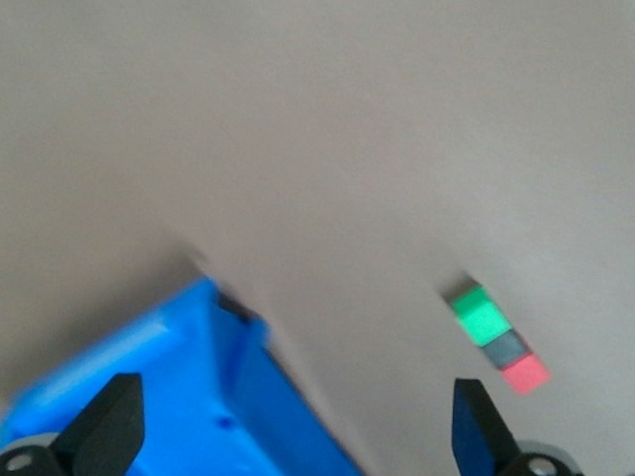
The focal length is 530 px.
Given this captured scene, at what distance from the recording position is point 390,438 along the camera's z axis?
1.797 ft

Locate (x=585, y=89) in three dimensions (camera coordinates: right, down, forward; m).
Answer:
(0.226, -0.126, 0.431)

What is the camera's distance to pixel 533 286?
0.486 meters

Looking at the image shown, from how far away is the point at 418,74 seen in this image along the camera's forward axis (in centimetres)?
43.9

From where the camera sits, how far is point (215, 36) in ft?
1.453

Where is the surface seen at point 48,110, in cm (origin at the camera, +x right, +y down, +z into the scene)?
(-24.4, -11.6, 47.7)

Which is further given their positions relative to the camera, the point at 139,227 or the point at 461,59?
the point at 139,227

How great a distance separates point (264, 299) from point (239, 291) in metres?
0.025

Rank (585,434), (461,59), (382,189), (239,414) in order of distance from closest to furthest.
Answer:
(239,414)
(461,59)
(382,189)
(585,434)

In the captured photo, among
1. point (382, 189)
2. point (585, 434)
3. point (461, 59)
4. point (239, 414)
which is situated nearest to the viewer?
point (239, 414)

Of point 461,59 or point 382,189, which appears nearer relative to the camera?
point 461,59

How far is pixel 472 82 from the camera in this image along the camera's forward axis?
0.437m

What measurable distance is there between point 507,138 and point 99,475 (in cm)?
41.4

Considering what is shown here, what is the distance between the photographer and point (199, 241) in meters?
0.505

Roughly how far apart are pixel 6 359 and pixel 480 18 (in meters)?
0.574

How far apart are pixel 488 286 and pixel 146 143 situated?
13.47 inches

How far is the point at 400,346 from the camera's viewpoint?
1.705 feet

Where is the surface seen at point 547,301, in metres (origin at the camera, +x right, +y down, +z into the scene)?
(0.215, 0.059, 0.490)

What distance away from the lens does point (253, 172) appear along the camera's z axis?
0.479 meters

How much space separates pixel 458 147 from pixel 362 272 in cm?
14.5

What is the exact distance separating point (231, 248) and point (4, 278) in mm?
236

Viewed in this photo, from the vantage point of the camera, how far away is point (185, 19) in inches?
17.35

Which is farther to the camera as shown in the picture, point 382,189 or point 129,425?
point 382,189
